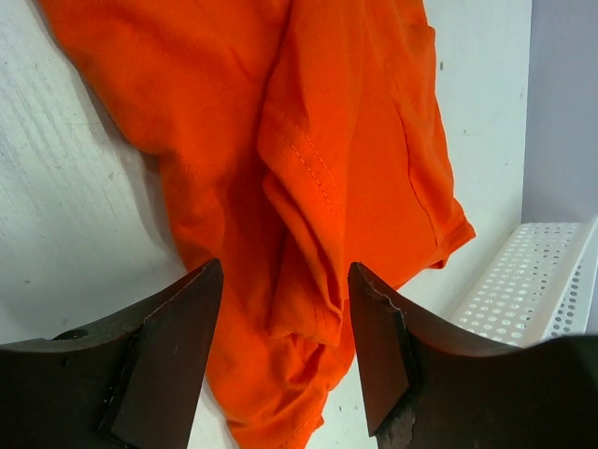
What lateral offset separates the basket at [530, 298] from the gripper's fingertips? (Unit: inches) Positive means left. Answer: -8.8
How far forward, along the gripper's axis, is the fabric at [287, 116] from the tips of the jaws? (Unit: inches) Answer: 1.6
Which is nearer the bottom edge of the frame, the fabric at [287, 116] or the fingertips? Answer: the fingertips
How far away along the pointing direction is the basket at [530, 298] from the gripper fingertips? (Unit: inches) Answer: 3.3
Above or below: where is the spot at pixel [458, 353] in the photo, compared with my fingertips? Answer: below
